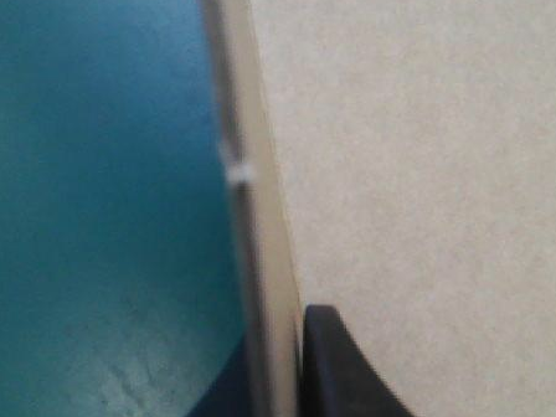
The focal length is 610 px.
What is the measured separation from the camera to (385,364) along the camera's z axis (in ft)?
0.757

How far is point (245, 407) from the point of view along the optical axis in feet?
0.268

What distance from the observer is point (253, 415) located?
3.16 inches

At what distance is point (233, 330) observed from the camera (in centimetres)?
23.2

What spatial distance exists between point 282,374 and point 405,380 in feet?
0.485

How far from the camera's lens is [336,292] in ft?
0.749

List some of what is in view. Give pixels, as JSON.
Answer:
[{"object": "board", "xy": [469, 149]}]

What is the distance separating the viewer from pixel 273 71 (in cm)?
22.2

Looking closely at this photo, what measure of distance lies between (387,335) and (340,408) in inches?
6.05

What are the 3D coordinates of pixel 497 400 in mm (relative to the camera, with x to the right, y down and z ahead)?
(82, 72, 232)

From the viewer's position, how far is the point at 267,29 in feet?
0.723

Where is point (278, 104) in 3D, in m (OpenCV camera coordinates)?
(0.000, -0.038, 0.222)

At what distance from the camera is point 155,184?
0.229 m
